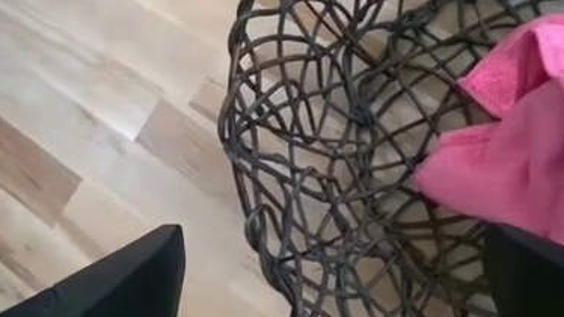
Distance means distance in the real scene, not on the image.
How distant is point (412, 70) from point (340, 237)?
0.393 ft

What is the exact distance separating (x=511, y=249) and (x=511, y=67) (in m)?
0.175

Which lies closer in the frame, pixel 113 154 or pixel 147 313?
pixel 147 313

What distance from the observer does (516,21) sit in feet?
1.021

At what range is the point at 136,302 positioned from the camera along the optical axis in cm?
8.1

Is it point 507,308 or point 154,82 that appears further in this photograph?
point 154,82

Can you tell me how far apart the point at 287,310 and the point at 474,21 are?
22.5 centimetres

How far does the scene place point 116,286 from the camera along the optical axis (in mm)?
75

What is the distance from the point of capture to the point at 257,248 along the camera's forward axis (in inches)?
8.70

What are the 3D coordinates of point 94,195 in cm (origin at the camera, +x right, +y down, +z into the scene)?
(-13.9, 2.8, 36.6)

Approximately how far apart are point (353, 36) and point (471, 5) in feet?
0.261

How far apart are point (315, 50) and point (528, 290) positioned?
264mm

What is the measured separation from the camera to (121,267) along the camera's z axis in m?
0.081

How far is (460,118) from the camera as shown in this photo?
308 mm

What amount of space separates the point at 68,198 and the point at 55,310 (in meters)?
0.330

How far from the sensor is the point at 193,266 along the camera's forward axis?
0.340 m

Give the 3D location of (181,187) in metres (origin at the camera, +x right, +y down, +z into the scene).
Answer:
(-0.071, 0.021, 0.351)

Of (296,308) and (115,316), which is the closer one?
(115,316)

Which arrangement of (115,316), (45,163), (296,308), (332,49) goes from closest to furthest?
1. (115,316)
2. (296,308)
3. (332,49)
4. (45,163)

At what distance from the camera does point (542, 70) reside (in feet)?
0.740

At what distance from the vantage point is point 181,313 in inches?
13.24

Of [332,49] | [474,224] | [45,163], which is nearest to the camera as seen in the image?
[474,224]

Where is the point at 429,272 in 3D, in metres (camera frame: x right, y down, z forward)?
(0.091, 0.070, 0.300)
